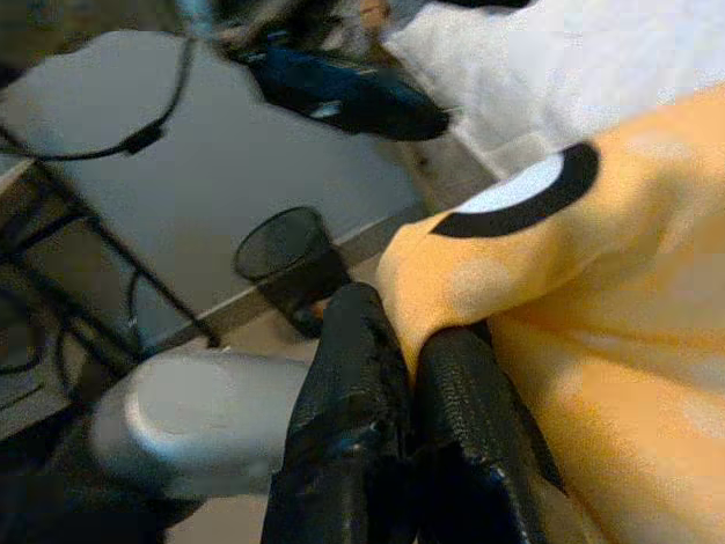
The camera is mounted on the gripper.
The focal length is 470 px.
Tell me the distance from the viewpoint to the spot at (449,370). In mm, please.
64 millimeters.
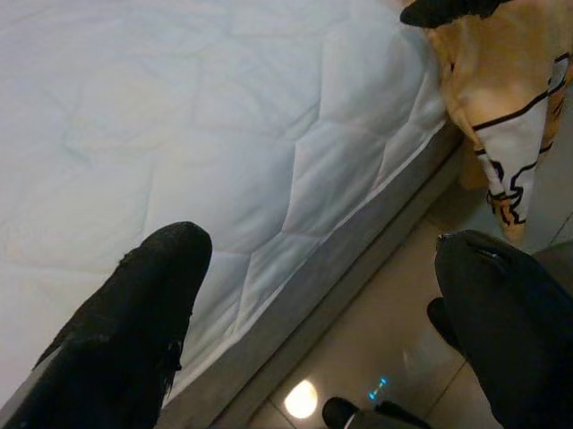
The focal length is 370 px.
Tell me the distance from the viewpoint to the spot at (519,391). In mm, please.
66 millimeters.
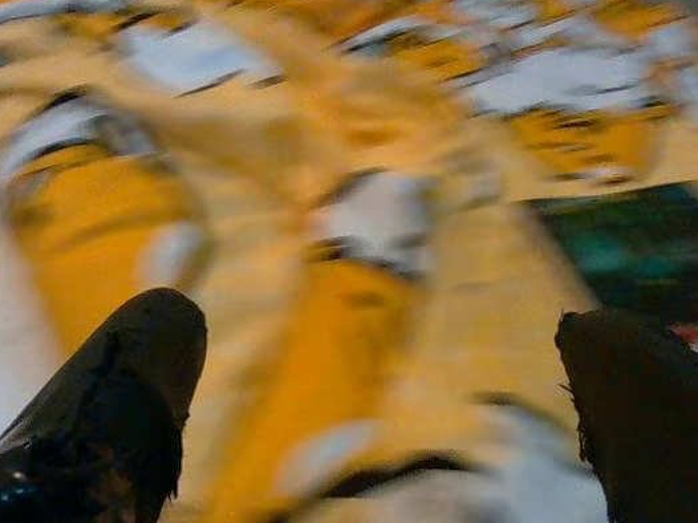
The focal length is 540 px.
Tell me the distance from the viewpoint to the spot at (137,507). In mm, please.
67 millimeters.
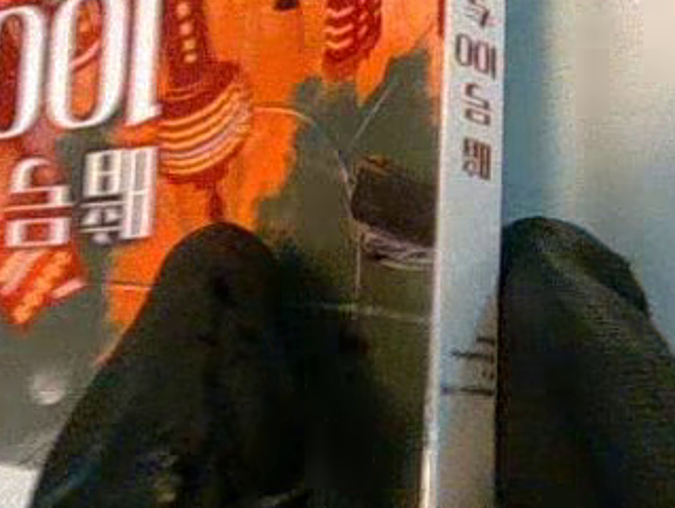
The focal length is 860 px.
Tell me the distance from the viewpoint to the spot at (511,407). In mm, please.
87 millimeters.
